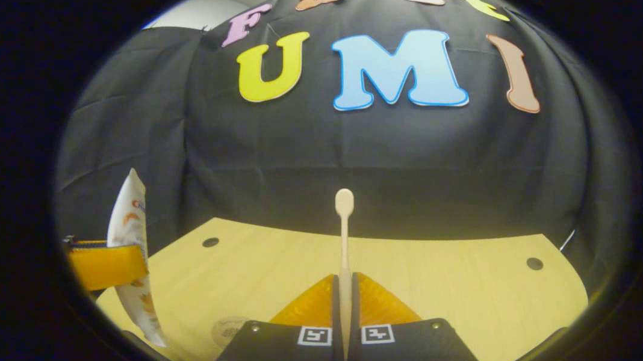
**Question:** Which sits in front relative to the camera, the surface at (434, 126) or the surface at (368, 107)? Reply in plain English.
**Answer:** The nearer to the camera, of the surface at (434, 126) and the surface at (368, 107), is the surface at (434, 126).

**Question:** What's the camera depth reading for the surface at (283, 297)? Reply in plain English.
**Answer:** The depth of the surface at (283, 297) is 27.1 centimeters.

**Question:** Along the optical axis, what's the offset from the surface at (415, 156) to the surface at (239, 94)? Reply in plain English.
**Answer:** Behind the surface at (415, 156), at a greater camera distance, sits the surface at (239, 94), by 21.2 centimeters.

